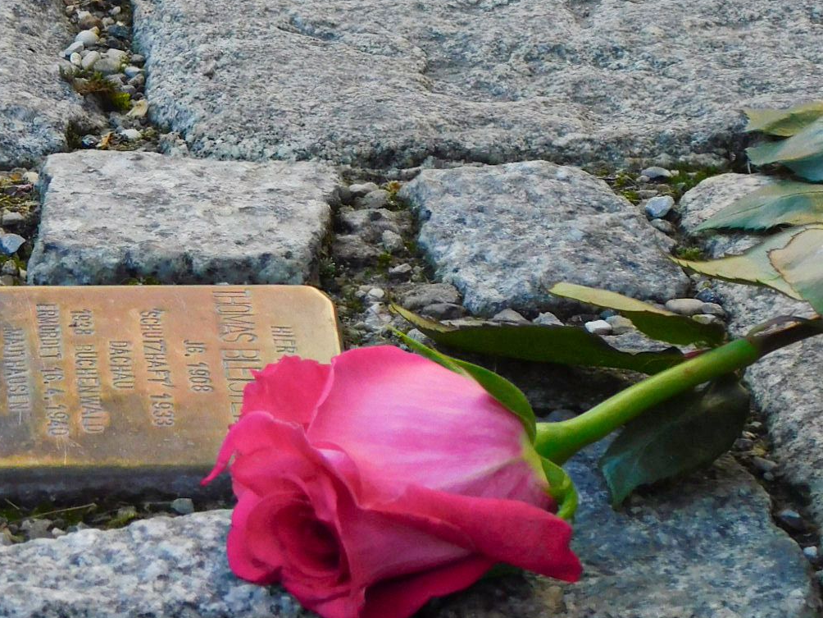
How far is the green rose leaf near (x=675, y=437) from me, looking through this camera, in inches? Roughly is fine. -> 30 inches.
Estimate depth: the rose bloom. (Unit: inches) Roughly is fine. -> 28 inches.
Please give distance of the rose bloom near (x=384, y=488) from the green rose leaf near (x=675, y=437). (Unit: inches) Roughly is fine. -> 4 inches.
